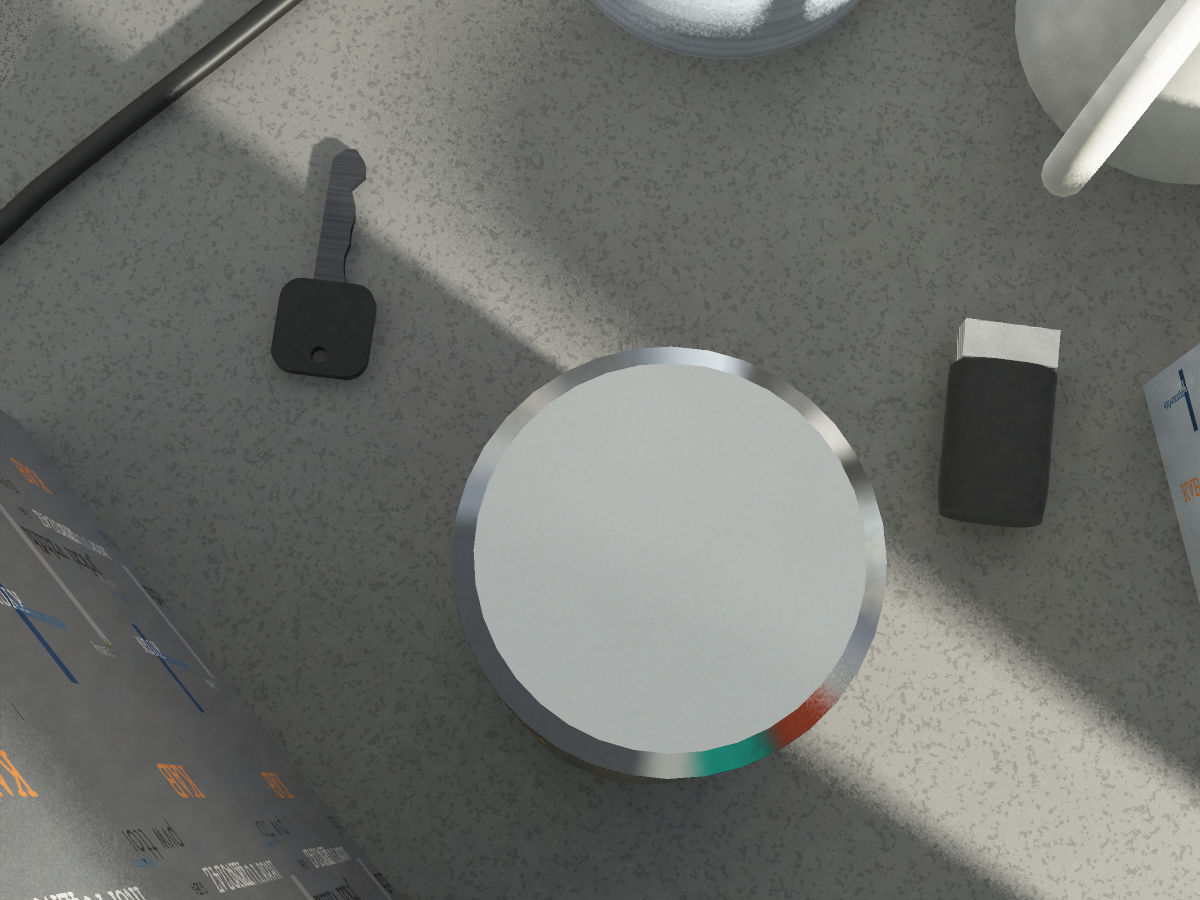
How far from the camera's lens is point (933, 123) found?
416 millimetres

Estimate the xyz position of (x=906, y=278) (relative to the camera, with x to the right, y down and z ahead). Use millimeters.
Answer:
(74, -41, 408)

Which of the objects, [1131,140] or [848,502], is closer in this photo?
[848,502]

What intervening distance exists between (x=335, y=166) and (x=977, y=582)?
0.182m

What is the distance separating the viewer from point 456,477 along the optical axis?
397mm

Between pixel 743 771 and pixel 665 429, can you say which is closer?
pixel 665 429

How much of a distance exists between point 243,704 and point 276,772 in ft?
0.116

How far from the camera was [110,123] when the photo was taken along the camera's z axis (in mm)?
408

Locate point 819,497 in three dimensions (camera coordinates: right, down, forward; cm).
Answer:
(3.7, 0.8, 28.5)

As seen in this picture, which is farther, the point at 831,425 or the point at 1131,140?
the point at 1131,140

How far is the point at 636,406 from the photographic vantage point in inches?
11.34

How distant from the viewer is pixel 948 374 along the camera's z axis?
0.395 m

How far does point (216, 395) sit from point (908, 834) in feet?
0.624

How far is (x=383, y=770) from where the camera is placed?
0.383 meters

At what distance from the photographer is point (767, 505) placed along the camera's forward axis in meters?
0.285

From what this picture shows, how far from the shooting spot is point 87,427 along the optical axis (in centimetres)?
39.9

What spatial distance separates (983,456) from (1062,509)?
30 millimetres
